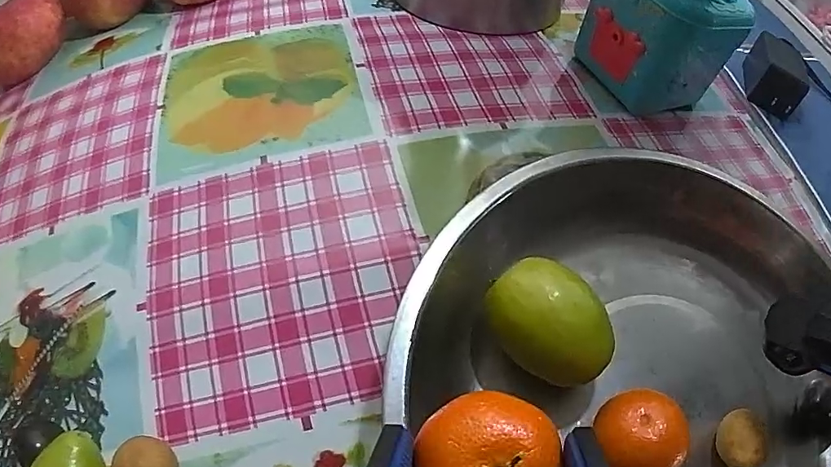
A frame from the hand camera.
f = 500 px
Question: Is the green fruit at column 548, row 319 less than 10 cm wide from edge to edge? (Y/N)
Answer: Y

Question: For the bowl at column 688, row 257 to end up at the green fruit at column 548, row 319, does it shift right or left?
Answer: left

